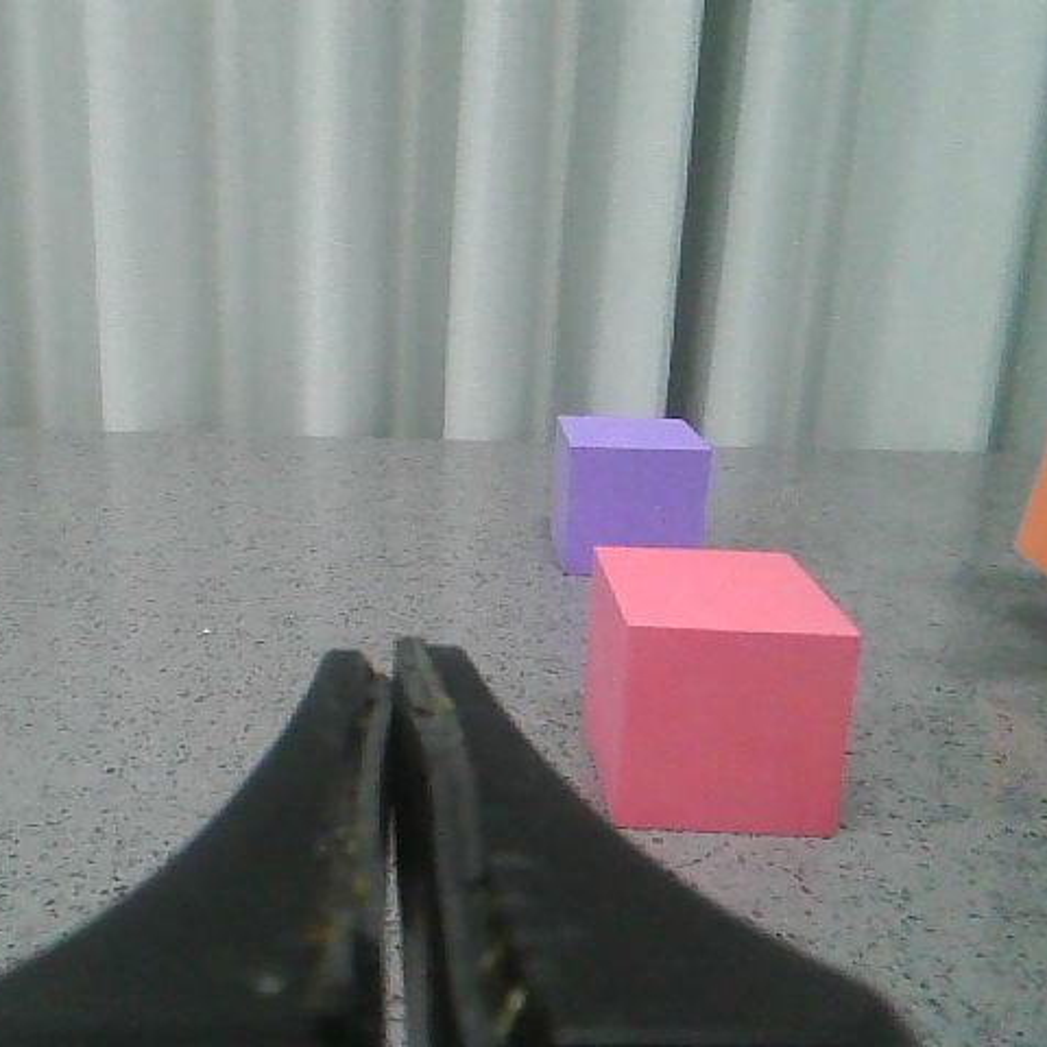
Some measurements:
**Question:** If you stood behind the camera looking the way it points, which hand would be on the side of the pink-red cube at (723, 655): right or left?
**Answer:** right

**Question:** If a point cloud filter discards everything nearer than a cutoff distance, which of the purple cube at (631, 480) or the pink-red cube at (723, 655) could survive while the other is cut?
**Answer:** the purple cube

